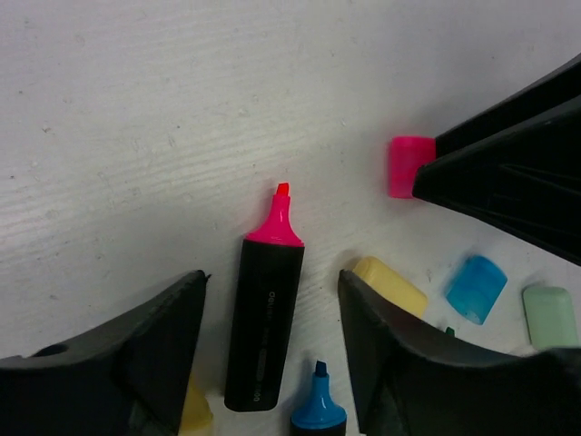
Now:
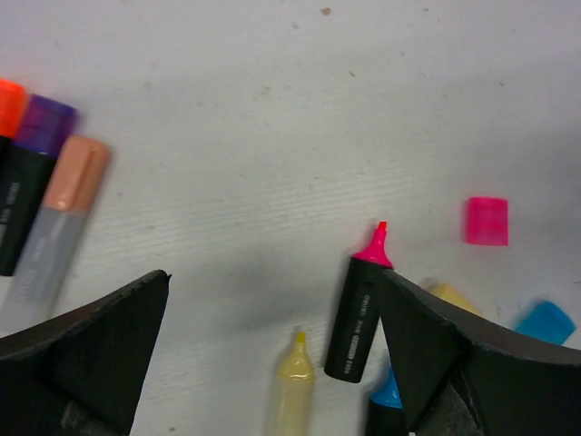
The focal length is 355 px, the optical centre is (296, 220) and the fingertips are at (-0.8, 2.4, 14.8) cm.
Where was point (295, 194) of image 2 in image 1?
[147, 155]
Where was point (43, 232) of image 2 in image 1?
out of view
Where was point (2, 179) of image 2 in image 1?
out of view
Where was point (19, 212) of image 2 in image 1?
out of view
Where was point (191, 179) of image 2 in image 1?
out of view
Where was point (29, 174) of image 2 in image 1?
out of view
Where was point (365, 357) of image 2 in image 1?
[280, 371]
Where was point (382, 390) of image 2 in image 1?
[307, 404]
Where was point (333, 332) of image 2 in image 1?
[231, 349]
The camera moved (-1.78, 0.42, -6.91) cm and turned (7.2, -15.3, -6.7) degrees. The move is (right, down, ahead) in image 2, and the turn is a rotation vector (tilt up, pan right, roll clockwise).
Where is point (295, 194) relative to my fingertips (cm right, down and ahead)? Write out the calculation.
In image 1: (147, 155)
Lens distortion: small
Corrected for the turn = (147, 155) rotated by (-7.2, 15.3, 6.7) degrees = (256, 193)
Disparity in x = 256 - 295 = -39 px
Pixels from centre = 256 - 296 = -40 px
Depth = (focal length * move right - pixels from centre * move ahead) / disparity = (355 * (-1.78) - (-40) * (-6.91)) / (-39) = (-631.9 - 276.4) / (-39) = -908.3 / (-39) = 23.3 cm
Right of the camera = (x - centre x) * depth / focal length = (295 - 296) * 23.3 / 355 = -0.1 cm
Down from the camera = (y - centre y) * depth / focal length = (194 - 220) * 23.3 / 355 = -1.7 cm
Offset = (right, down, depth) - fingertips = (-0.1, -1.7, 23.3) - (-0.8, 2.4, 14.8) = (0.7, -4.1, 8.5) cm
Is that point where the fingertips would close? no
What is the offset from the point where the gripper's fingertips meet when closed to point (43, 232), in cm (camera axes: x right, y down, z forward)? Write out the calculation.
In image 1: out of view, so can't triangulate
Depth by eye ≈ 19.7 cm
Right of the camera ≈ -14.2 cm
Down from the camera ≈ 0.6 cm
Offset = (right, down, depth) - fingertips = (-14.2, 0.6, 19.7) - (-0.8, 2.4, 14.8) = (-13.4, -1.8, 4.9) cm
Is that point where the fingertips would close? no
